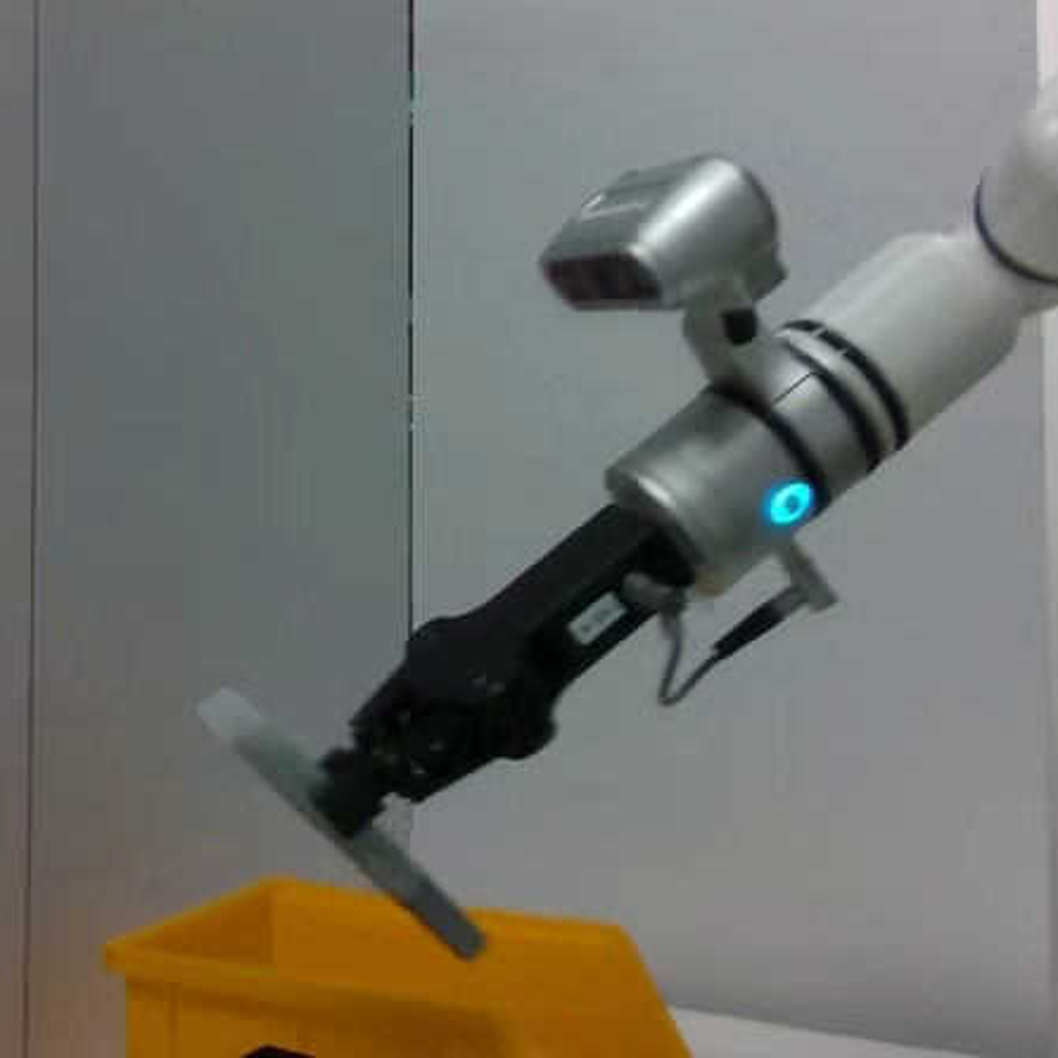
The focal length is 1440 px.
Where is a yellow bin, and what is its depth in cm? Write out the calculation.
Pixel: (273, 997)
Edges: (112, 969), (644, 969)
Span in the image = 644 - 112 = 532 px
True span ~ 22.8 cm
Distance from the camera = focal length * true span / span in the image = 1440 * 22.8 / 532 = 61.7 cm
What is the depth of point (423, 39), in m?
1.024
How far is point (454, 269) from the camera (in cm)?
101.1
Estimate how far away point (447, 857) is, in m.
0.997
